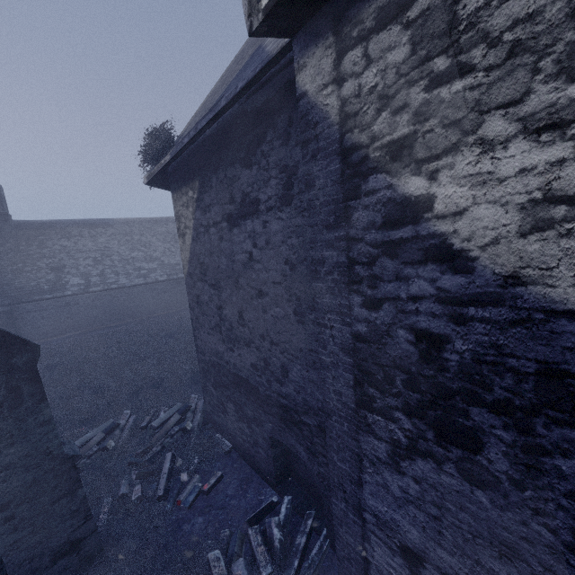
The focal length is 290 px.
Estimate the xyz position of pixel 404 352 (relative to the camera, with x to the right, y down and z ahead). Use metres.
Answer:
(0.87, 0.49, 2.14)

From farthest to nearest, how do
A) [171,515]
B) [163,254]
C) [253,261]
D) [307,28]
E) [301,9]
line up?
[163,254], [171,515], [253,261], [307,28], [301,9]

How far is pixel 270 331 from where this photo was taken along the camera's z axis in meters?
4.92

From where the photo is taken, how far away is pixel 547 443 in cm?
154

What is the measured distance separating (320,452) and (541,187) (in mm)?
4459

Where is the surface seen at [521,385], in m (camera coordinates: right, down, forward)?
(1.30, 0.55, 1.59)

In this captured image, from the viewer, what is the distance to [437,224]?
1796 millimetres

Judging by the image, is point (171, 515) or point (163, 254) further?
point (163, 254)

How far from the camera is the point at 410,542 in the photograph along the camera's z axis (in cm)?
242

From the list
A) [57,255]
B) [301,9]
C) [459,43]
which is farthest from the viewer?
[57,255]

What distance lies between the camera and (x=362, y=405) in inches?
102

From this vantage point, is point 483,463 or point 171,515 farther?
point 171,515

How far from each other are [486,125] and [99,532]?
7.67 meters

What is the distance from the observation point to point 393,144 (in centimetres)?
194

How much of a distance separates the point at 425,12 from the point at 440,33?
0.18m

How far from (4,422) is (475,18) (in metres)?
6.10

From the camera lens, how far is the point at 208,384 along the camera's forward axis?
7.95 metres

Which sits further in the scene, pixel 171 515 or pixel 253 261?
pixel 171 515

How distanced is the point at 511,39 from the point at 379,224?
1111 mm

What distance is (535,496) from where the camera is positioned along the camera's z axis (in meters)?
1.63

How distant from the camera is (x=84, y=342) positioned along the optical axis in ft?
57.6

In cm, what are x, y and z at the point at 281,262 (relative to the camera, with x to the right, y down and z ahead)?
(-9, -37, 430)

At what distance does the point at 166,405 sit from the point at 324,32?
33.3ft
